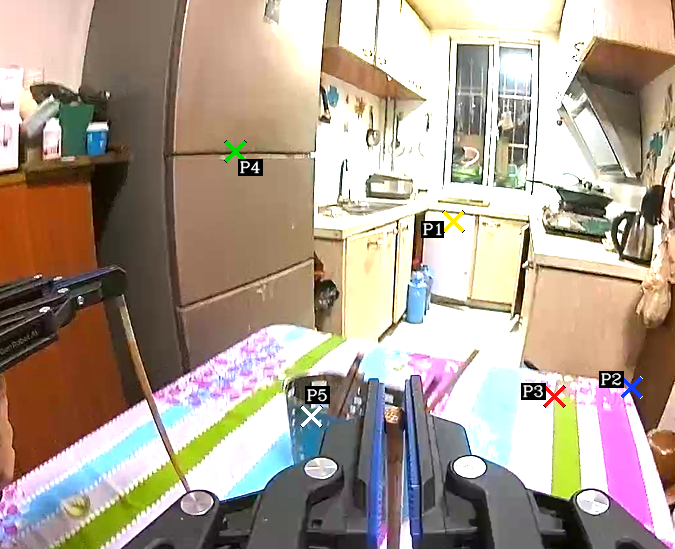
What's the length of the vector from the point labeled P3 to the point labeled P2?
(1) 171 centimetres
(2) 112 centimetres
(2) 112 centimetres
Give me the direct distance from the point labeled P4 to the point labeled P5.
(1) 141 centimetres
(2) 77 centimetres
(2) 77 centimetres
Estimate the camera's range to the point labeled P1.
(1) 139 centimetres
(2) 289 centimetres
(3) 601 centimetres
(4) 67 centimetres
(2) 289 centimetres
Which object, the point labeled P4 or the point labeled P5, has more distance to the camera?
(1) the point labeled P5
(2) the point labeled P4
(2) the point labeled P4
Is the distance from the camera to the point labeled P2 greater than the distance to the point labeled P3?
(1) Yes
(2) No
(1) Yes
